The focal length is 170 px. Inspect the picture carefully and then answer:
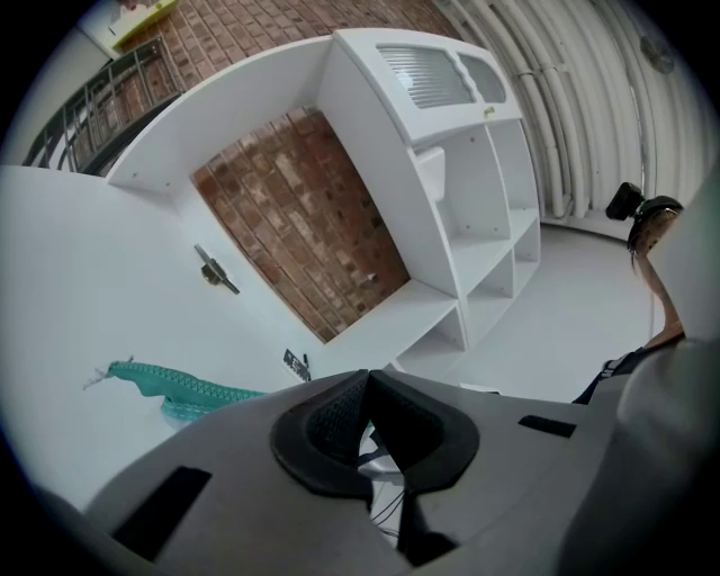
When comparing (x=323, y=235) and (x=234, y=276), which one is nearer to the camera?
(x=234, y=276)

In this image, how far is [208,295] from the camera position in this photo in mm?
304

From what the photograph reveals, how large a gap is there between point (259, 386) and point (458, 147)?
2.808 ft

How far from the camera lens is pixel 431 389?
0.075 meters

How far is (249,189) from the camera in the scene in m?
0.425

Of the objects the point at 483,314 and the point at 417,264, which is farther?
the point at 483,314

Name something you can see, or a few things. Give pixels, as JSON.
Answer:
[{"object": "toothed teal zipper", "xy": [180, 386]}]

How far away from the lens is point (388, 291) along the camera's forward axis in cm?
74.0

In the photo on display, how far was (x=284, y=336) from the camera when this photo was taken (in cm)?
52.5

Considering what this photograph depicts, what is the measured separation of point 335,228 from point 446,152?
1.593 feet

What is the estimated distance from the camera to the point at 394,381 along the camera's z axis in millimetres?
88

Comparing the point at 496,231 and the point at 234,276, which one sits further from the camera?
the point at 496,231

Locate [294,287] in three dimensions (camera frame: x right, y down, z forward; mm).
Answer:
(-252, 2, 580)

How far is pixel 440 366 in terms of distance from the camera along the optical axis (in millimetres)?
585

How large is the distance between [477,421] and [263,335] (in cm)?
50.7

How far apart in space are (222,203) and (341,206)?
389 millimetres

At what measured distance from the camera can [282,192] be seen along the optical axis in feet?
1.533

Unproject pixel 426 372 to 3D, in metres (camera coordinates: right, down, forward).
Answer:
(0.237, 0.331, 0.592)
